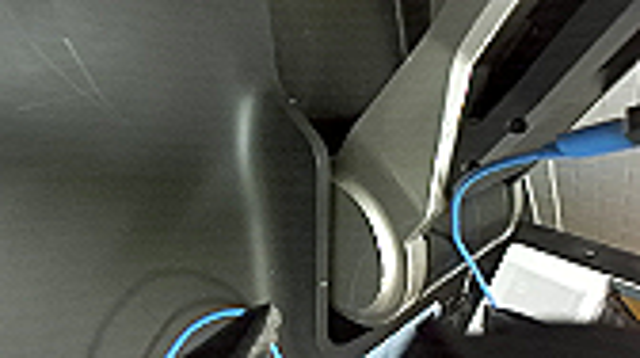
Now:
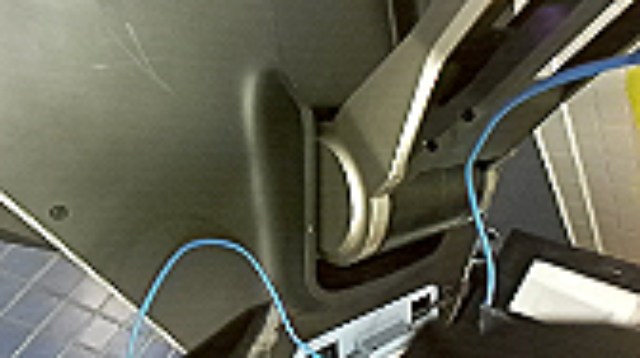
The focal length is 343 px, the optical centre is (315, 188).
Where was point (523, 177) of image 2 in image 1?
hidden
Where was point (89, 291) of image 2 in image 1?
hidden
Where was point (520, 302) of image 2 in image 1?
[497, 285]
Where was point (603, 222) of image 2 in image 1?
[563, 195]
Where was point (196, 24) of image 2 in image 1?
[166, 34]
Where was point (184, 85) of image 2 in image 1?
[156, 120]
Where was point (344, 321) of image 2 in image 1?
out of view
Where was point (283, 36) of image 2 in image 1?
[274, 36]
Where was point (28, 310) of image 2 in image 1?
out of view
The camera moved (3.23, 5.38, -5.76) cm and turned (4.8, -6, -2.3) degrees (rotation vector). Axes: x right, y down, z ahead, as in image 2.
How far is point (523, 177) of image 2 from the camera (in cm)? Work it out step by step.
Same point in image 1: hidden, so can't triangulate
Estimated depth ≈ 130.9 cm
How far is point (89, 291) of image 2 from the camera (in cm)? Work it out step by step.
Same point in image 1: hidden, so can't triangulate
Estimated depth ≈ 52.8 cm
